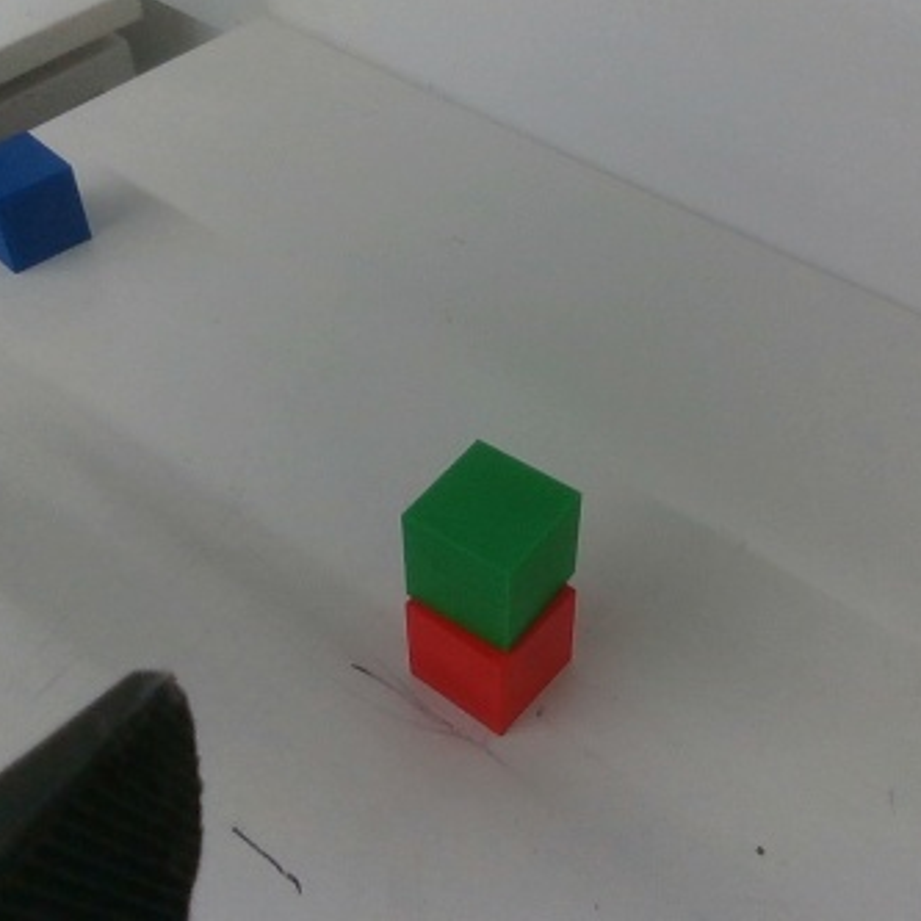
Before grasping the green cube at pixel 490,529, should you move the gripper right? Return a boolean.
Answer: False
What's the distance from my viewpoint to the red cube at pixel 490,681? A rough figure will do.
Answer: 49 centimetres.
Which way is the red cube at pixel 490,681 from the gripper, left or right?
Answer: Left.
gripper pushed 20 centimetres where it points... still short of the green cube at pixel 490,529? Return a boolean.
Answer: True
